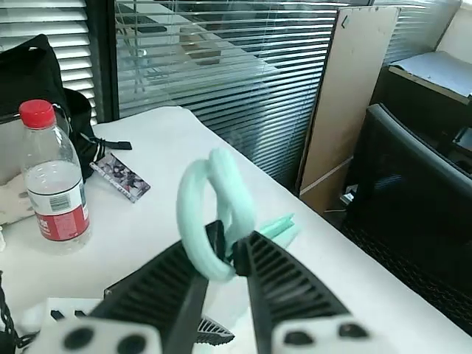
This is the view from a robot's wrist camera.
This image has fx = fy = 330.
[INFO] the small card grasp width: 3.8 centimeters
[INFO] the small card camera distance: 57.5 centimeters
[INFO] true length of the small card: 9.6 centimeters
